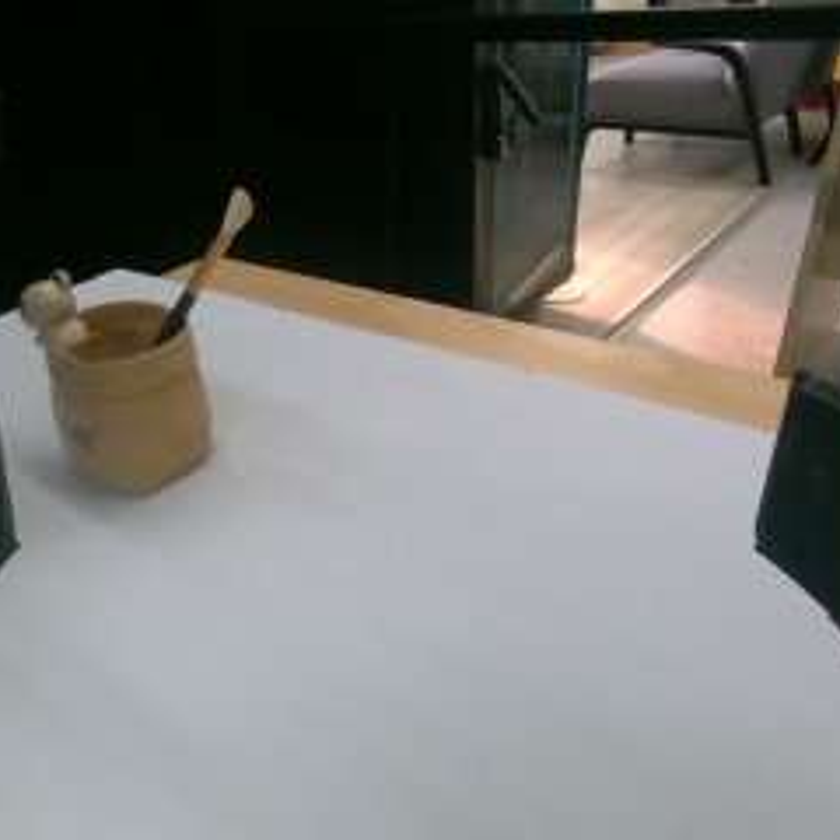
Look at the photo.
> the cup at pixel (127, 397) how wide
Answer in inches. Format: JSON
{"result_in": 2.9}
